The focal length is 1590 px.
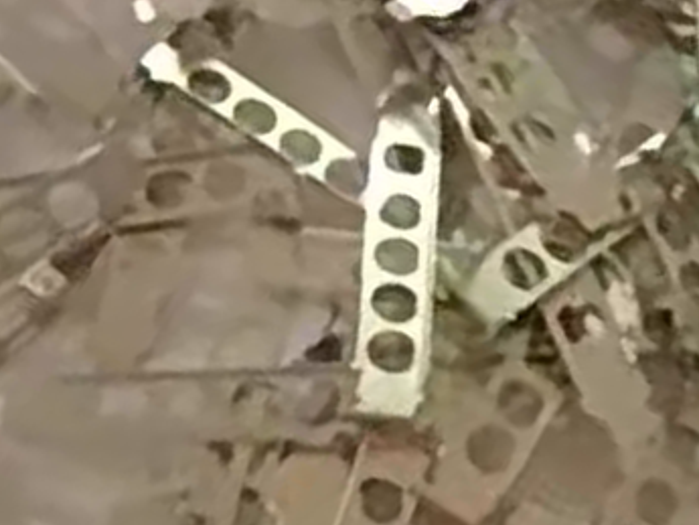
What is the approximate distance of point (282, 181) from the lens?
45.7cm

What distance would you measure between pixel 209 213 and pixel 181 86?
0.040m

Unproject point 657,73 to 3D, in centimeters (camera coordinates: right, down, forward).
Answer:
(9.4, -5.8, 48.0)

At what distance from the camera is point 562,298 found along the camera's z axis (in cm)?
42.2

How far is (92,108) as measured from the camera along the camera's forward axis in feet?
1.592

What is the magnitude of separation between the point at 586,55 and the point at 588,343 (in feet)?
0.354

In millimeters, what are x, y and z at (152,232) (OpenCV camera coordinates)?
(-54, -9, 455)

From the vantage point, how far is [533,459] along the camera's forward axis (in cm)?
42.7

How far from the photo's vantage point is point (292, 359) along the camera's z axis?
43.1cm

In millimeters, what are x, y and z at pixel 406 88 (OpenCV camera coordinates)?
(17, -52, 474)

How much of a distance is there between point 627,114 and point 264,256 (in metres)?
0.119

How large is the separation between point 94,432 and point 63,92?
0.112 m

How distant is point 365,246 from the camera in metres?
0.432

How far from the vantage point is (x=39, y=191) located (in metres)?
0.450

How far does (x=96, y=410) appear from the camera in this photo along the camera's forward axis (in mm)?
428

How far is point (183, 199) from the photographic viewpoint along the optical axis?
0.456m
